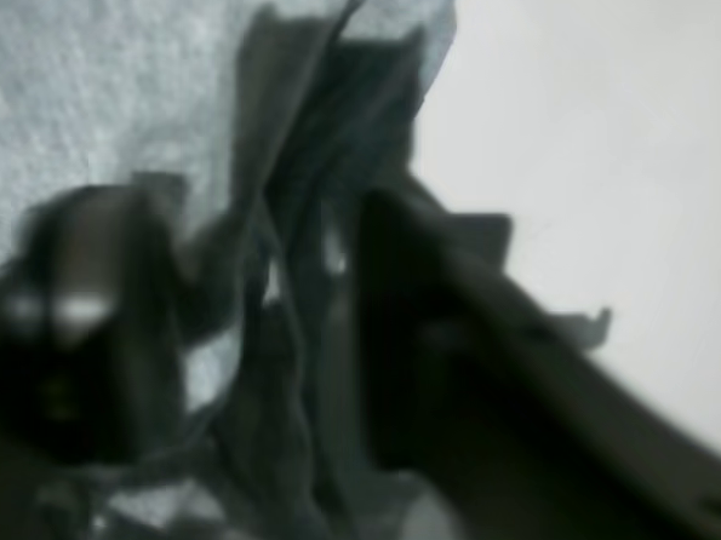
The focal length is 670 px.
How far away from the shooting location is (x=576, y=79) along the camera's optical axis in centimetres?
20.7

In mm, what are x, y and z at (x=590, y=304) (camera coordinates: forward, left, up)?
(233, -73, -11)

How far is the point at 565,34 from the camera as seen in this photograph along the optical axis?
201 mm

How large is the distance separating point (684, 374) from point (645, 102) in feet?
0.318

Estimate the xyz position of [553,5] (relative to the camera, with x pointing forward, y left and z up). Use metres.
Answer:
(0.198, -0.053, 0.074)

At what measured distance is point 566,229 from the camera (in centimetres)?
22.2

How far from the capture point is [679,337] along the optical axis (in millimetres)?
246

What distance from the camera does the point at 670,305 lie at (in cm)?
24.2

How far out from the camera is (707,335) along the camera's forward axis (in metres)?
0.249

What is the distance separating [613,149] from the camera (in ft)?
0.714

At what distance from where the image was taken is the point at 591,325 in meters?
0.235

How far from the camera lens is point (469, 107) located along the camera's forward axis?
20.0 centimetres

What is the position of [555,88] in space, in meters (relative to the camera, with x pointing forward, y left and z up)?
(0.206, -0.055, 0.053)
